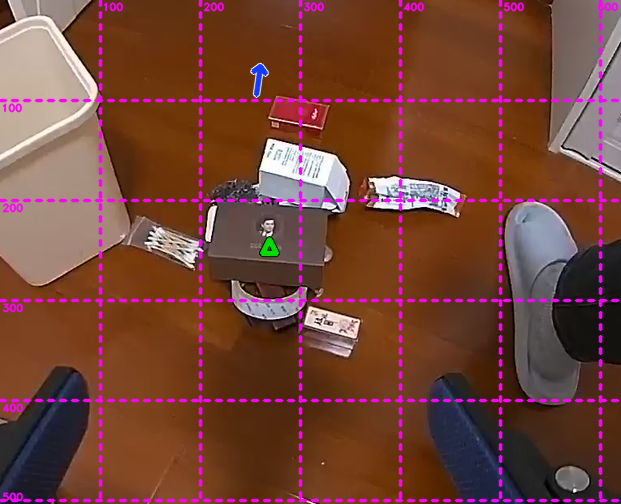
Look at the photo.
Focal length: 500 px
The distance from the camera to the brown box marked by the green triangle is 578 millimeters.
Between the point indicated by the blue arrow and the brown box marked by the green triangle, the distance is 427 millimeters.
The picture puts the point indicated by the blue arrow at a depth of 851 millimeters.
